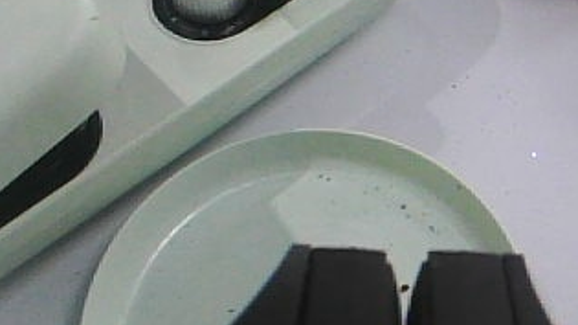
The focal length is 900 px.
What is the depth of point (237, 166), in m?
0.416
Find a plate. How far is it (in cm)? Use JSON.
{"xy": [193, 254], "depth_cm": 39.9}
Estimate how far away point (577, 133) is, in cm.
45.7
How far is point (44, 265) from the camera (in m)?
0.398
